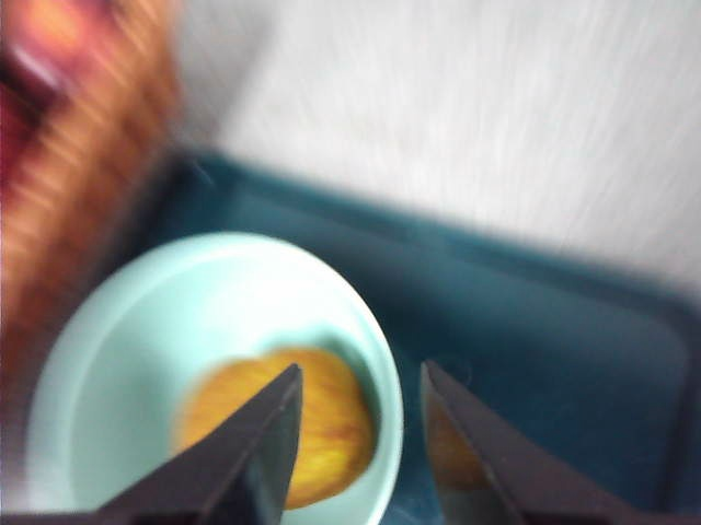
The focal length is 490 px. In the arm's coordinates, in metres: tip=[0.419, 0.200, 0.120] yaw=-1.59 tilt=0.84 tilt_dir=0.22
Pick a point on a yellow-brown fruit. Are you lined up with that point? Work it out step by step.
Yellow-brown fruit: pixel (334, 438)
Where the gripper would land if lowered vertically: (387, 401)
Error right in the picture ≈ -0.020 m
Error up in the picture ≈ -0.009 m
Picture right, in the arm's axes = (cos(yaw), sin(yaw)) = (cos(-1.59), sin(-1.59)) = (-0.019, -1.000)
Picture up, in the arm's axes = (-sin(yaw), cos(yaw)) = (1.000, -0.019)
Move = error right × picture right + error up × picture up = -0.020 × (-0.019, -1.000) + (-0.009) × (1.000, -0.019) = (-0.009, 0.020) m
Target = tip + move = (0.419, 0.200) + (-0.009, 0.020) = (0.410, 0.220) m
Distance to move = √((-0.009)² + 0.020²) = 0.022 m
Lined up (within 0.02 m)? 0.022 ≥ 0.02, so no
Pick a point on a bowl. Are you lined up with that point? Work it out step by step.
Bowl: pixel (165, 317)
Where the gripper would land if lowered vertically: (387, 401)
Error right in the picture ≈ -0.086 m
Error up in the picture ≈ 0.034 m
Picture right, in the arm's axes = (cos(yaw), sin(yaw)) = (cos(-1.59), sin(-1.59)) = (-0.019, -1.000)
Picture up, in the arm's axes = (-sin(yaw), cos(yaw)) = (1.000, -0.019)
Move = error right × picture right + error up × picture up = -0.086 × (-0.019, -1.000) + 0.034 × (1.000, -0.019) = (0.036, 0.085) m
Target = tip + move = (0.419, 0.200) + (0.036, 0.085) = (0.455, 0.285) m
Distance to move = √(0.036² + 0.085²) = 0.092 m
Lined up (within 0.02 m)? 0.092 ≥ 0.02, so no
